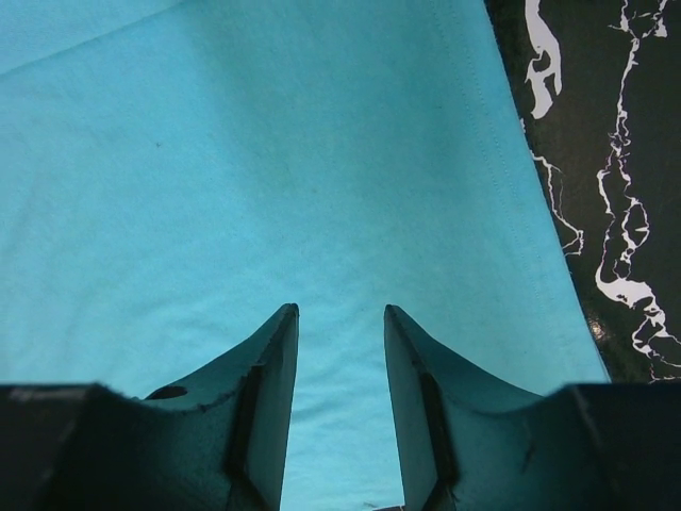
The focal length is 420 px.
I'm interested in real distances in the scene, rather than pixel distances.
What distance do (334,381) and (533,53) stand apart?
7.74 inches

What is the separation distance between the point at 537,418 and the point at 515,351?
211 mm

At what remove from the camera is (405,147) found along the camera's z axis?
181 mm

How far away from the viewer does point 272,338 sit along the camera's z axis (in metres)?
0.11

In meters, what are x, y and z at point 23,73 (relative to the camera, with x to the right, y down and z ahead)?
(-0.137, -0.080, 0.177)

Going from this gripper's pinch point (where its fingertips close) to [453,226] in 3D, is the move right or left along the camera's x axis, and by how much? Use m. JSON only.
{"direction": "right", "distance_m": 0.054}

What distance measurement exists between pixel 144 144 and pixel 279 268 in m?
0.09

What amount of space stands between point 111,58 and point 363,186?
119 mm

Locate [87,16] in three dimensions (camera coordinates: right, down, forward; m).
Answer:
(-0.102, -0.097, 0.164)

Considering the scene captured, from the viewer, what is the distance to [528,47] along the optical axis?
16.0cm

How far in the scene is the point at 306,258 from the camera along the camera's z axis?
8.35 inches

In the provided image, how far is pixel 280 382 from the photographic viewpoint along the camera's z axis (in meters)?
0.11

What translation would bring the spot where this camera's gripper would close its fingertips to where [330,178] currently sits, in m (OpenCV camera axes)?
(-0.005, -0.057, 0.041)

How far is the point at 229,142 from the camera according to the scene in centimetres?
18.6

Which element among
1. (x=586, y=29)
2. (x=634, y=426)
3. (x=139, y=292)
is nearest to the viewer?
(x=634, y=426)

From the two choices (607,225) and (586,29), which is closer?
(586,29)

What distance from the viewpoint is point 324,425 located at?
0.28 m

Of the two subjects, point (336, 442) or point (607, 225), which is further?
point (336, 442)

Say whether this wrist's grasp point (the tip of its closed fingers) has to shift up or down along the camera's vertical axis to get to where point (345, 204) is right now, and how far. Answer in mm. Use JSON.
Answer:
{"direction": "up", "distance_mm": 45}

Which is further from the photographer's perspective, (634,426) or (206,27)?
(206,27)

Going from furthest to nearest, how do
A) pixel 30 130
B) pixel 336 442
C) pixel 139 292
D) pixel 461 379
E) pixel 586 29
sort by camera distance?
1. pixel 336 442
2. pixel 139 292
3. pixel 30 130
4. pixel 586 29
5. pixel 461 379

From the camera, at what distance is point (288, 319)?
0.13 metres

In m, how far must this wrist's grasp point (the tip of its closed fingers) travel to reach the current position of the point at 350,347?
0.10

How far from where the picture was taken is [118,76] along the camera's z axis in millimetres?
175

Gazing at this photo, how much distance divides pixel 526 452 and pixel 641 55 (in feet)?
0.59

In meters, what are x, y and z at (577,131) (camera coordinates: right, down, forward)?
(0.098, -0.054, 0.173)

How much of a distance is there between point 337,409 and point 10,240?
0.21 meters
